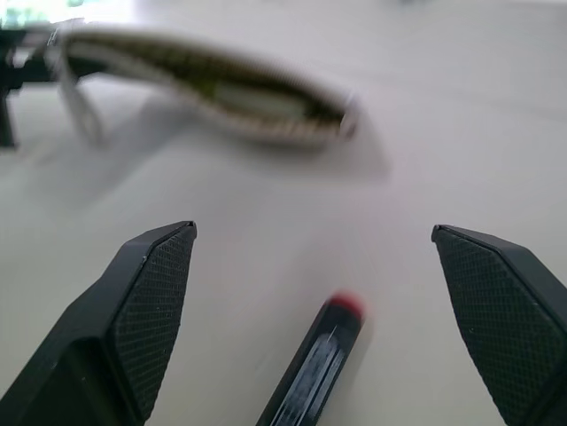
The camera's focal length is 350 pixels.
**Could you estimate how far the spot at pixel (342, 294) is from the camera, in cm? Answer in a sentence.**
The range from the camera to the spot at pixel (342, 294) is 15.9 centimetres.

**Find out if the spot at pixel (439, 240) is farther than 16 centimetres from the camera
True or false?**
False

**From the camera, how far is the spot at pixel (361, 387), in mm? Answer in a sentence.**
The depth of the spot at pixel (361, 387) is 134 millimetres.

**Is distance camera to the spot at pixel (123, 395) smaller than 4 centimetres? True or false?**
False

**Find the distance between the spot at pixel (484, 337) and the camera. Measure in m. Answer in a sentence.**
The estimated depth of the spot at pixel (484, 337) from the camera is 0.076 metres.

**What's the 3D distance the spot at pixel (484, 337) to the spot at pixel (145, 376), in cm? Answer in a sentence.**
A straight line from the spot at pixel (484, 337) to the spot at pixel (145, 376) would be 7.2 centimetres long.

